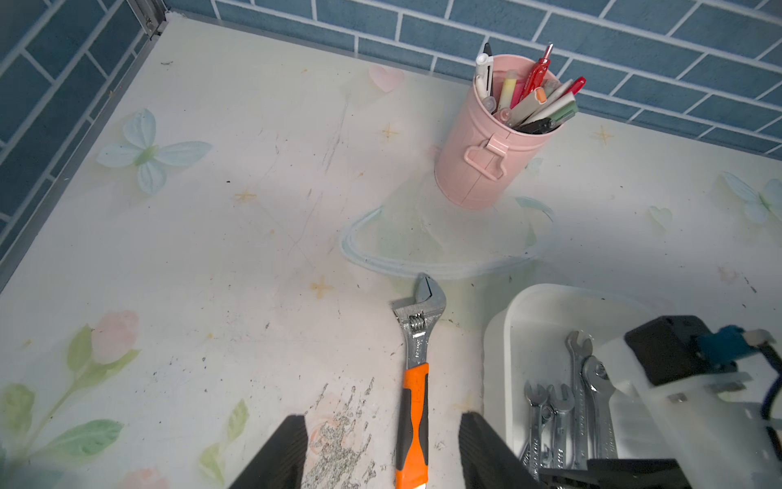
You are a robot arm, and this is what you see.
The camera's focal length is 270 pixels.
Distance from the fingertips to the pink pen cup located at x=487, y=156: 9.7in.
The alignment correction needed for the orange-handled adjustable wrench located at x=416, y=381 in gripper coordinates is 1.2in to the right and 4.9in down.
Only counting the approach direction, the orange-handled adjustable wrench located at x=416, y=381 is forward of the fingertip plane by 4.7in.
